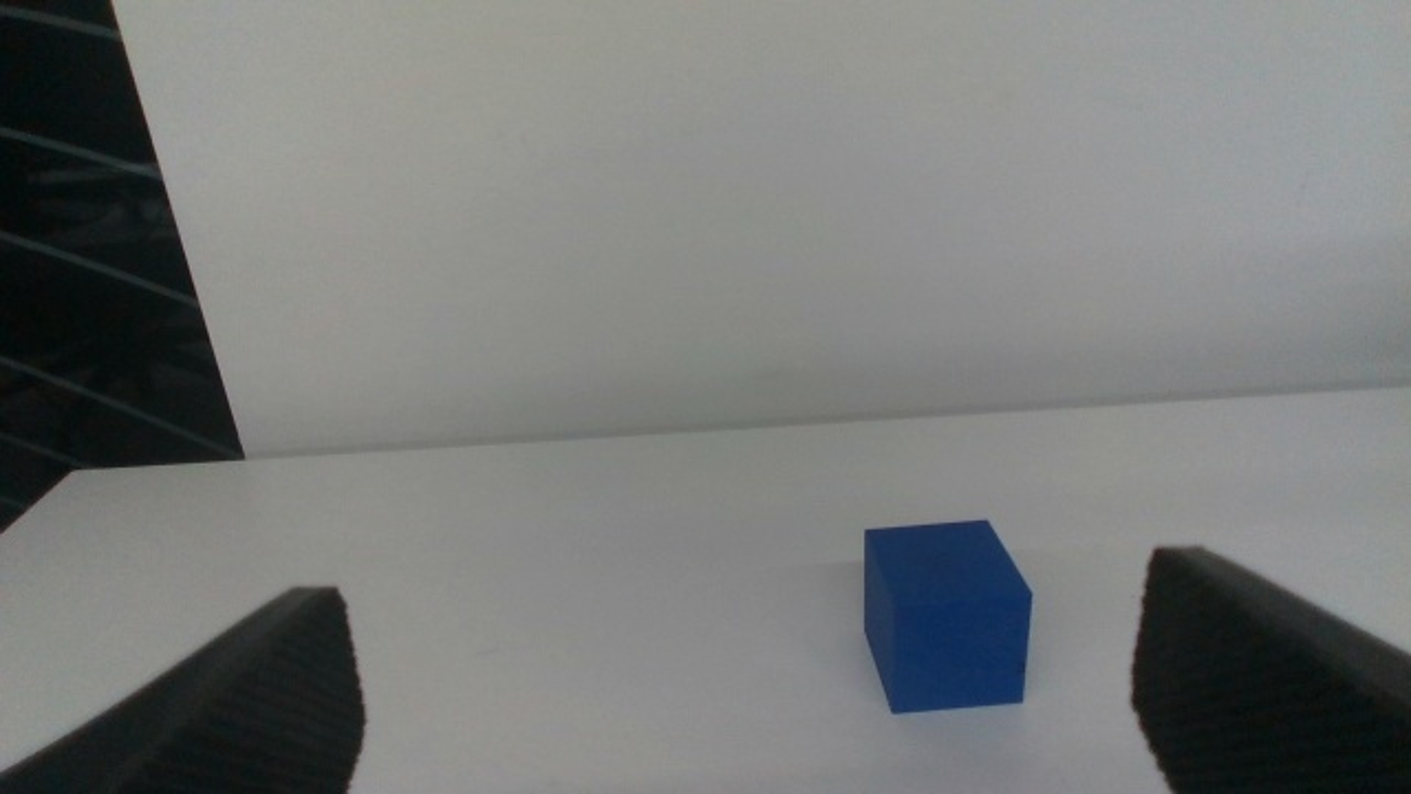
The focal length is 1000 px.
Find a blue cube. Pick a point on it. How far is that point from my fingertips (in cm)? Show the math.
Where the fingertips would meet: at (747, 641), depth ≈ 11.9 cm
Blue cube: at (946, 614), depth ≈ 35.6 cm
Ahead = object depth - fingertip depth = 35.6 - 11.9 = 23.7 cm
Right of the fingertips ≈ 7.8 cm
Down from the fingertips ≈ 4.7 cm
Straight-line distance = √(ahead² + right² + down²) = √(23.7² + 7.8² + 4.7²) = 25.4 cm
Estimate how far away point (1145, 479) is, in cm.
52.0
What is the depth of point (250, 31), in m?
0.533
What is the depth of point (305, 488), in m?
0.562
